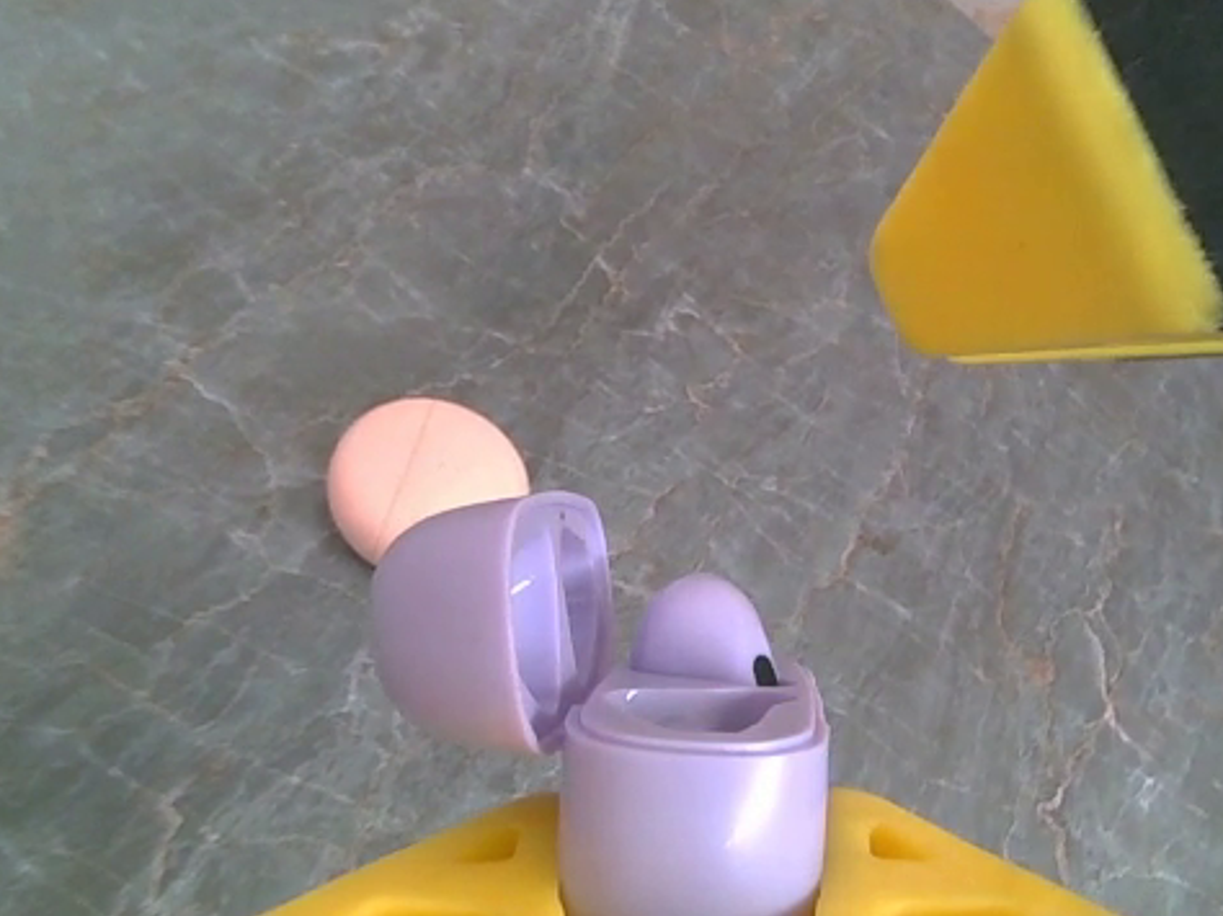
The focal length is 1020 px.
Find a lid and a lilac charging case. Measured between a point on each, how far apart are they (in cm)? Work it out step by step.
Lid: at (491, 592), depth ≈ 7.2 cm
Lilac charging case: at (692, 832), depth ≈ 6.7 cm
Difference in the image plane ≈ 2.1 cm
Depth difference = 7.2 − 6.7 = 0.5 cm
Straight-line distance = √(difference in the image plane² + depth difference²) = √(2.1² + 0.5²) = 2.2 cm
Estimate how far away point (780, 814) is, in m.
0.069
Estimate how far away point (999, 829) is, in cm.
27.9
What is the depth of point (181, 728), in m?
0.212
